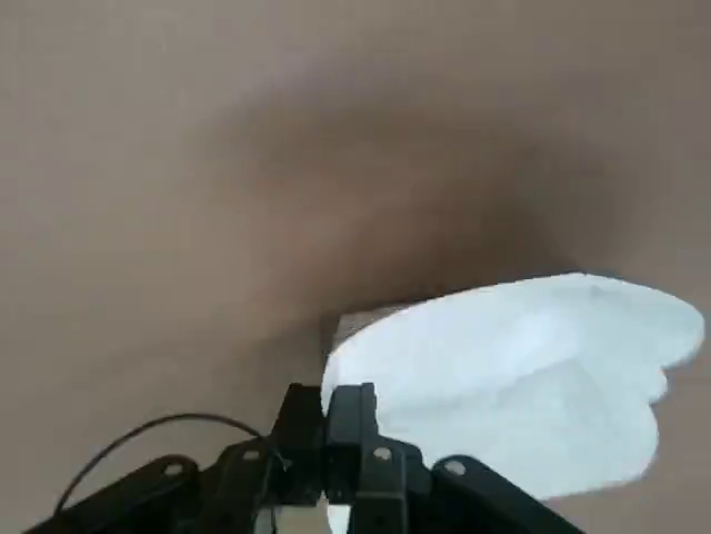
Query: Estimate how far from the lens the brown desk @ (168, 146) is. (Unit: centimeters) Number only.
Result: 15.2
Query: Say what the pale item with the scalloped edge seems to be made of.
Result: Thin cloth or soft paper
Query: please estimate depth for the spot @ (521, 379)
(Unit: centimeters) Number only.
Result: 20.3
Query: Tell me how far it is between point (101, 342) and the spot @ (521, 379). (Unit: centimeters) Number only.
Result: 19.1
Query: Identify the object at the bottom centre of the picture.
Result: It is a black robotic gripper with visible screws.
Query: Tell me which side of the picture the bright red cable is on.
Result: The cable is black, not red, and it is on the left side near the bottom.
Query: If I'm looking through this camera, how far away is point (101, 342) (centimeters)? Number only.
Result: 18.7
